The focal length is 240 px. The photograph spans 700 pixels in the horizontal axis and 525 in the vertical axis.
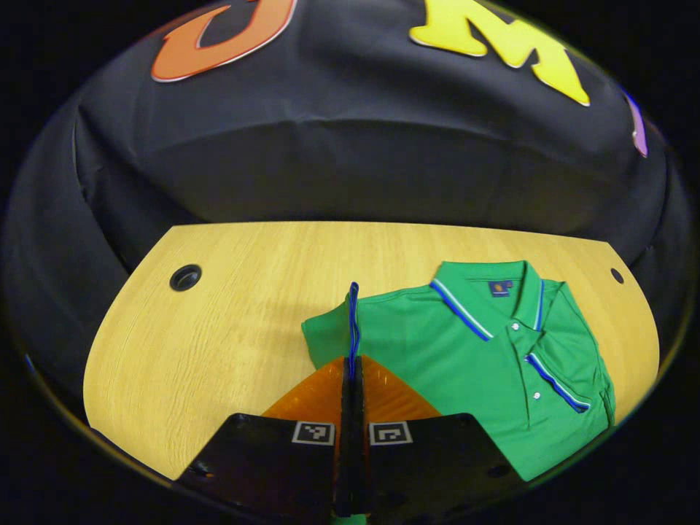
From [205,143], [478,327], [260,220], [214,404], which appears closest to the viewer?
[214,404]

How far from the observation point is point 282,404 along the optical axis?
8.2 cm

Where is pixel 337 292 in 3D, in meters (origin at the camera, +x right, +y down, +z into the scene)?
(-0.013, 0.037, 0.250)

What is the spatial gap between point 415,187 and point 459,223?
10.8 centimetres

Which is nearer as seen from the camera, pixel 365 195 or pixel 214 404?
pixel 214 404

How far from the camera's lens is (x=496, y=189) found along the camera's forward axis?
0.30m

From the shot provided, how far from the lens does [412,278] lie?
266 millimetres

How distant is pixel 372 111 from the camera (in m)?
0.24

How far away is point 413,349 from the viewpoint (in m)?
0.20

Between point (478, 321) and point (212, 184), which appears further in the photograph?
point (212, 184)

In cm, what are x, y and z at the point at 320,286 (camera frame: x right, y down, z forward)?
(-3.3, 3.1, 25.6)

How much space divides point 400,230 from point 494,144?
0.21 metres

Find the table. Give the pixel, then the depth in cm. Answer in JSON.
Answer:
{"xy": [222, 335], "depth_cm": 20.2}

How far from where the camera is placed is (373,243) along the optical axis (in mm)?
319

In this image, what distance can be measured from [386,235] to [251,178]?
0.737 ft

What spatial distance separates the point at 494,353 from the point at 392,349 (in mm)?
105

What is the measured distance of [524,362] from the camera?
6.58 inches

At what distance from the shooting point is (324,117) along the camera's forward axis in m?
0.25
